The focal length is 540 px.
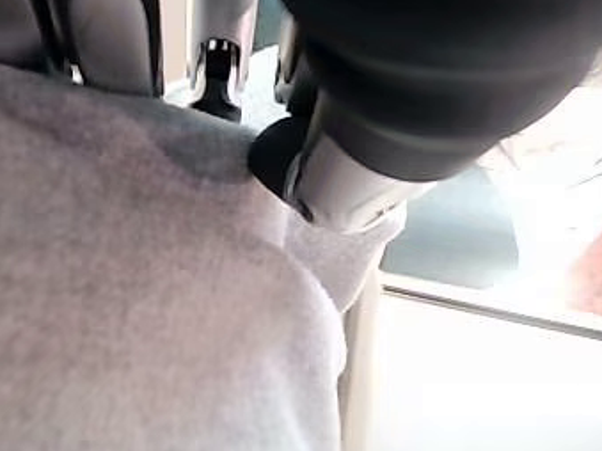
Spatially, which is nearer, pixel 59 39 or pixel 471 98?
pixel 471 98

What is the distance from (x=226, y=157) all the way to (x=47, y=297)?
0.152 feet

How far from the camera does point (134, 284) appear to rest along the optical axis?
0.100 metres

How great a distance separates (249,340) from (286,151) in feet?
0.133

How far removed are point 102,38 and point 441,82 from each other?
62 millimetres

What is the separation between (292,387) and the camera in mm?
120

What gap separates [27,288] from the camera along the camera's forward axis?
0.085m

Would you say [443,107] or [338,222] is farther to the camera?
[338,222]

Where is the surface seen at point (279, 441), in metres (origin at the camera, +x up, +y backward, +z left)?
(-0.044, -0.114, 0.005)

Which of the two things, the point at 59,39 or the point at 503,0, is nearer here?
the point at 503,0

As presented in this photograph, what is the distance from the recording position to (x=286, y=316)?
0.400 feet

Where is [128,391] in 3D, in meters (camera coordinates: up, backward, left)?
(-0.030, -0.094, 0.031)

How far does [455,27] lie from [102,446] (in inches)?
3.21

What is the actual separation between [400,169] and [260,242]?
0.045 meters

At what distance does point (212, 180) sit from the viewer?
11.2 centimetres

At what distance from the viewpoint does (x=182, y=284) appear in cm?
10.6

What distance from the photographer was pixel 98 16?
0.289 feet

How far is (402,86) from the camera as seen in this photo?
0.064 meters

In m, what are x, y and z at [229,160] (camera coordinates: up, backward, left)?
(0.014, -0.113, 0.015)

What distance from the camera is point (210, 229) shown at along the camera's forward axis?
11.2cm
